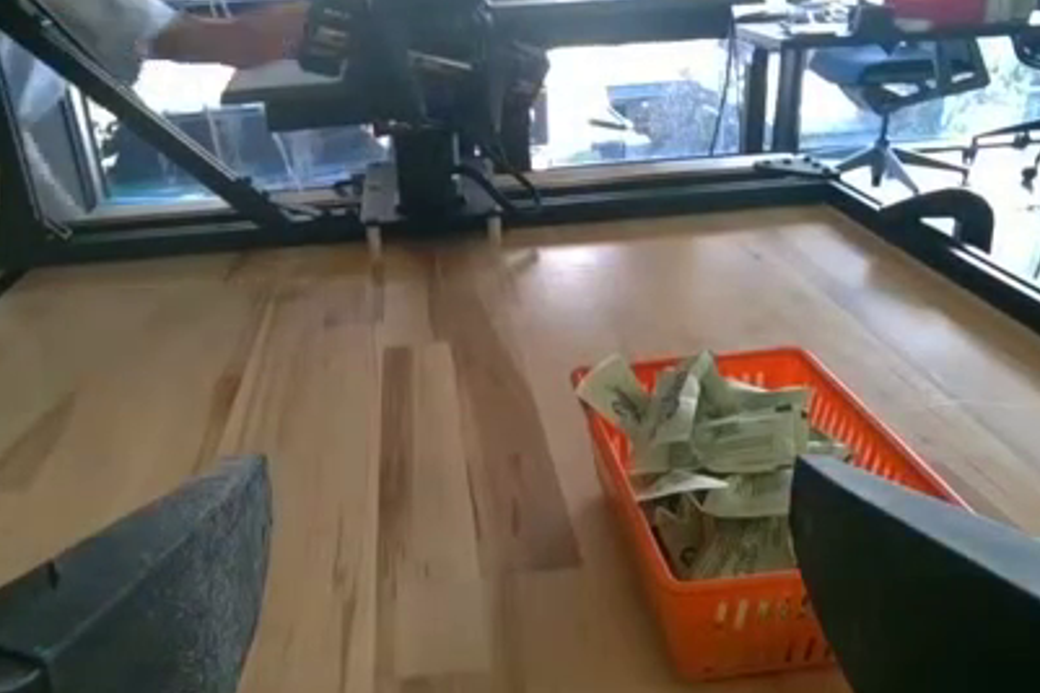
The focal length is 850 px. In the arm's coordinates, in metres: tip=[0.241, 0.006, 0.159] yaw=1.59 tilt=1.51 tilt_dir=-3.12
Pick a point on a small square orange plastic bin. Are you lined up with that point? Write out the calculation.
Small square orange plastic bin: pixel (740, 624)
Spot straight below the gripper: below the image
Error right in the image ≈ 0.070 m
Error up in the image ≈ 0.123 m
Image right, in the arm's axes = (cos(yaw), sin(yaw)) = (cos(1.59), sin(1.59)) = (-0.019, 1.000)
Image up, in the arm's axes = (-sin(yaw), cos(yaw)) = (-1.000, -0.019)
Move = error right × image right + error up × image up = 0.070 × (-0.019, 1.000) + 0.123 × (-1.000, -0.019) = (-0.124, 0.068) m
New position = tip + move = (0.241, 0.006) + (-0.124, 0.068) = (0.117, 0.074) m
Length of the move = √((-0.124)² + 0.068²) = 0.141 m
Lined up (within 0.02 m)? 0.141 ≥ 0.02, so no
